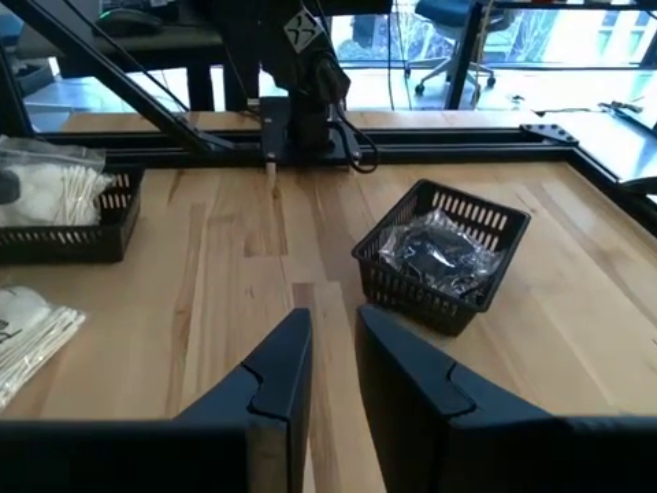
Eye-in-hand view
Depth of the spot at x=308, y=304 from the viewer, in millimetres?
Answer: roughly 391 millimetres
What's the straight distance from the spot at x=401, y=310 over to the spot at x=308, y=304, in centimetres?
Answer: roughly 8.0 centimetres
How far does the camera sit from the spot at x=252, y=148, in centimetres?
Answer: roughly 56.7 centimetres
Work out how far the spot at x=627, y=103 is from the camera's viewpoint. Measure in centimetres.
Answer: roughly 326.4 centimetres
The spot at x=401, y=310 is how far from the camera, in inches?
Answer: roughly 15.0 inches
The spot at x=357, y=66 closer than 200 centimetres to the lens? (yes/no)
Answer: no
